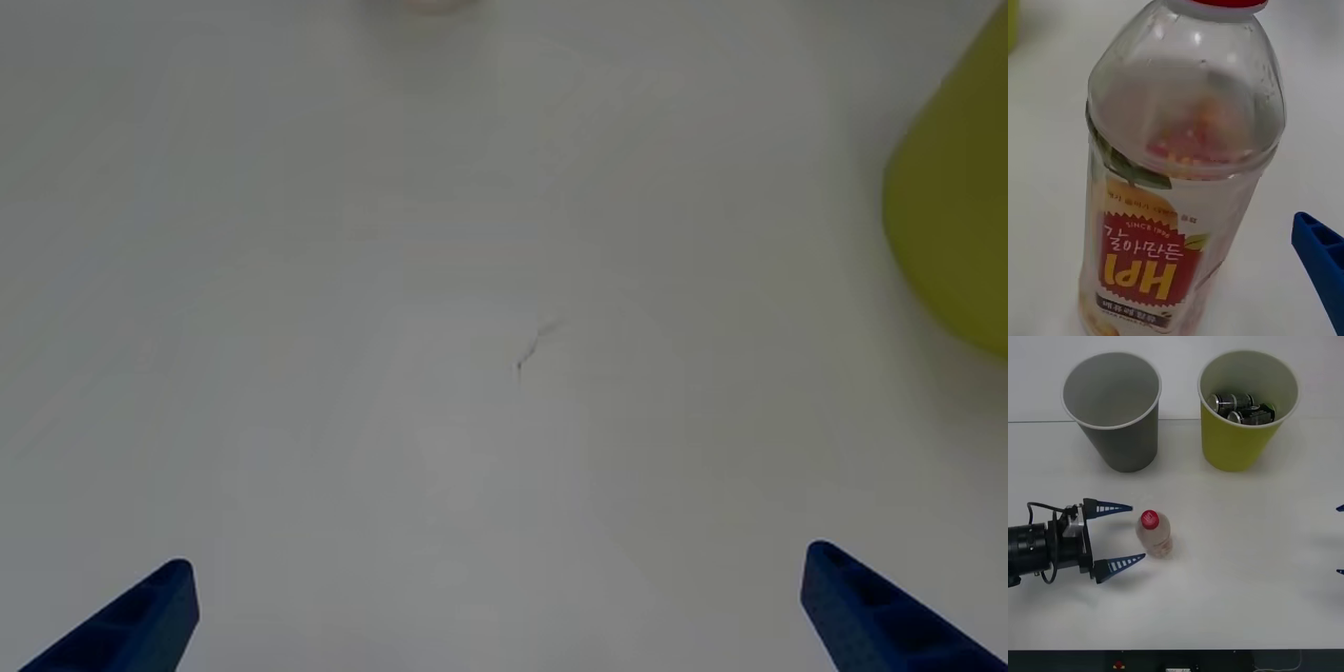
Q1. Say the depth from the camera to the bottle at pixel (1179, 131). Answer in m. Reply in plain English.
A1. It's 0.118 m away.

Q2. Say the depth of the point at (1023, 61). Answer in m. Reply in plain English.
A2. It's roughly 0.387 m from the lens.

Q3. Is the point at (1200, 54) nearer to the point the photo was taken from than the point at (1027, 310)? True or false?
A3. True

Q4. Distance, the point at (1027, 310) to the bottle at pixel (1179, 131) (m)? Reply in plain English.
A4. The distance is about 0.164 m.

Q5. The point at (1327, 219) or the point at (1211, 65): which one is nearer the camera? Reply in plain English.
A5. The point at (1211, 65) sits closer.

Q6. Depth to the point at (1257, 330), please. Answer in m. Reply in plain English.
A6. Roughly 0.248 m from the viewpoint.

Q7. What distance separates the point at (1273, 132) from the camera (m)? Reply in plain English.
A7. Maybe 0.133 m.

